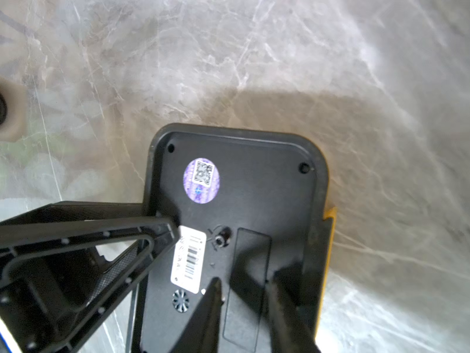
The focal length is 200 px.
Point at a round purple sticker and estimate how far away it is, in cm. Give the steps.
Pixel: (201, 178)
Opposite edges: (201, 158), (201, 203)
Size in pixels = 203 - 158 = 45 px
Real size ≈ 2.3 cm
Distance from the camera = focal length · real size / size in pixels = 200 · 2.3 / 45 = 10.2 cm
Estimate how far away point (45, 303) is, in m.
0.088
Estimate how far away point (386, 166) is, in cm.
10.9
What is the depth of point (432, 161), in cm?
10.2
